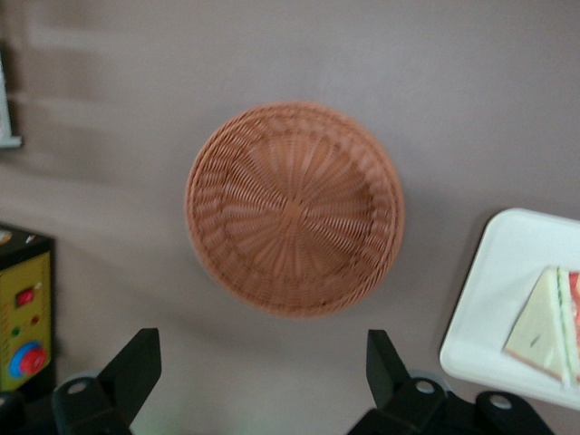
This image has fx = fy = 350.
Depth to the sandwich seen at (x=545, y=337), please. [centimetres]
45 centimetres
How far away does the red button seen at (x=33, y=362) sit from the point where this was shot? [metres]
0.60 metres
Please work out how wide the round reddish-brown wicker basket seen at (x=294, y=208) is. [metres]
0.29 metres
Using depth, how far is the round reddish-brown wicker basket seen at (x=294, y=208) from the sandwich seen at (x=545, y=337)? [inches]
15 inches
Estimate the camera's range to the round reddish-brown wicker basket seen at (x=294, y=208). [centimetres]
50 centimetres
